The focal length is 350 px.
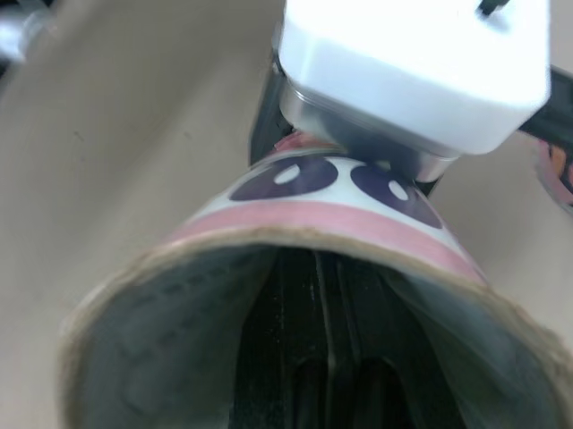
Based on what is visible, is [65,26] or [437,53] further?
[65,26]

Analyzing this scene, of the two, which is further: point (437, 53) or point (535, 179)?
point (535, 179)

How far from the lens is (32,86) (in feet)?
0.658

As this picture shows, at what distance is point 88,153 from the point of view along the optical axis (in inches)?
7.75

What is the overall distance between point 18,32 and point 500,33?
0.785 ft

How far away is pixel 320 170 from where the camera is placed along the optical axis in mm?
60

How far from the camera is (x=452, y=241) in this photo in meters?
0.057

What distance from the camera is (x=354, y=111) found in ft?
0.202

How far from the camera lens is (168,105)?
0.678 ft

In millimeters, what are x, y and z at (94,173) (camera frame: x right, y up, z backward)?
(-108, 24, -195)

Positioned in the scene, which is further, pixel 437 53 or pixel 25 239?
pixel 25 239

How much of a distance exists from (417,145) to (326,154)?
0.017m

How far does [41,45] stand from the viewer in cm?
20.5

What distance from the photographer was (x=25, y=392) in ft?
0.569

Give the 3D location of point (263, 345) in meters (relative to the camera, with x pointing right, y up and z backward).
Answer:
(-0.004, -0.020, -0.055)

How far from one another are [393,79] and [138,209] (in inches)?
6.76

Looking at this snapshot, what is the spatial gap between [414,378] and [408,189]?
0.032 meters

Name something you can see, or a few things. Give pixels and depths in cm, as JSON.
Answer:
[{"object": "tube", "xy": [269, 232], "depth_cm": 4.9}]
